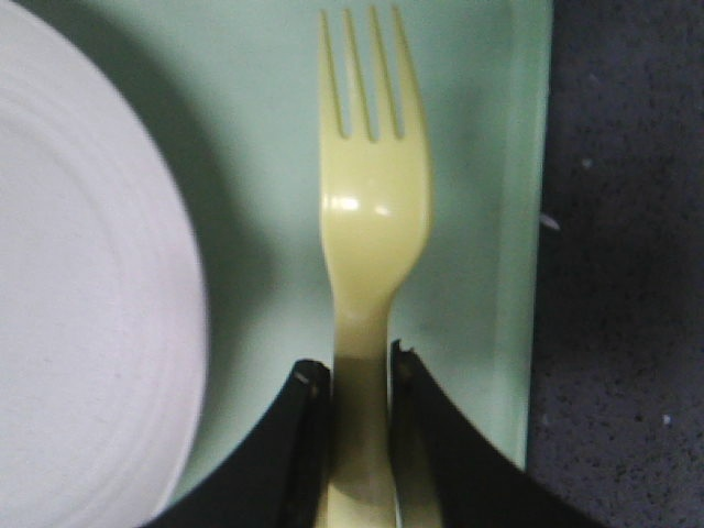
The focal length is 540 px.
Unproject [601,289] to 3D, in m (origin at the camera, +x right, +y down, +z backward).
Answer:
(0.084, 0.013, -0.181)

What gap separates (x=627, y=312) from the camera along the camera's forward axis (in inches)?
7.13

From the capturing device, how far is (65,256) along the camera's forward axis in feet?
0.623

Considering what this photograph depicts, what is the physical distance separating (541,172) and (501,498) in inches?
5.12

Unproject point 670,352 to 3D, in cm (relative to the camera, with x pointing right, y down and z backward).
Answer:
(10.7, 3.4, -18.1)

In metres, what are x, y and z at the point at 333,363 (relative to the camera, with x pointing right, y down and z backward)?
(-0.003, 0.023, -0.111)

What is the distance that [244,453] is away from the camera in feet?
0.256

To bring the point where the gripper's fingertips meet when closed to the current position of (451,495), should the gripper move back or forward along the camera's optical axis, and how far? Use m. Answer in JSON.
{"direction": "back", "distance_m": 0.050}

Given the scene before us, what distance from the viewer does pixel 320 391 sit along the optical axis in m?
0.097

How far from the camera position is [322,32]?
0.124 metres

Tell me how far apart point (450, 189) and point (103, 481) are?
157 millimetres

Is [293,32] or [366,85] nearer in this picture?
[366,85]

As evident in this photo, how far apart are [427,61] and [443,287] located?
7.4cm

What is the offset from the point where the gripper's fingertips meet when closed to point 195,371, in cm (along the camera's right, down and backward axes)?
(-5.1, 0.6, -5.5)

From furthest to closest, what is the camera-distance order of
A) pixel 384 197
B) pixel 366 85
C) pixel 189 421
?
pixel 189 421, pixel 366 85, pixel 384 197

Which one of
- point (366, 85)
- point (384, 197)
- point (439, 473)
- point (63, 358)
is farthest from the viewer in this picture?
point (63, 358)

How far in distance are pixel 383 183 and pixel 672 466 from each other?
0.153 m

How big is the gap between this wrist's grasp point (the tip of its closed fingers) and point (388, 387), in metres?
0.008

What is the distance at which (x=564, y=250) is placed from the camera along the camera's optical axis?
0.181 meters

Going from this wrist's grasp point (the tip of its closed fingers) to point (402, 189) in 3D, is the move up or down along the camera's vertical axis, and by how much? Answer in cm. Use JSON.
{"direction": "up", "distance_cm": 4.4}

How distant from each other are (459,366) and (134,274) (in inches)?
4.57

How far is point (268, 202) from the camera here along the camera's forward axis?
0.604ft

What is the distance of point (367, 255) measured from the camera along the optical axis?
0.111 meters

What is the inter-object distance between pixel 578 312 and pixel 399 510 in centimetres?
10.7

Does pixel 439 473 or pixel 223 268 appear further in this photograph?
pixel 223 268

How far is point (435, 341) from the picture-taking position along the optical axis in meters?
0.184
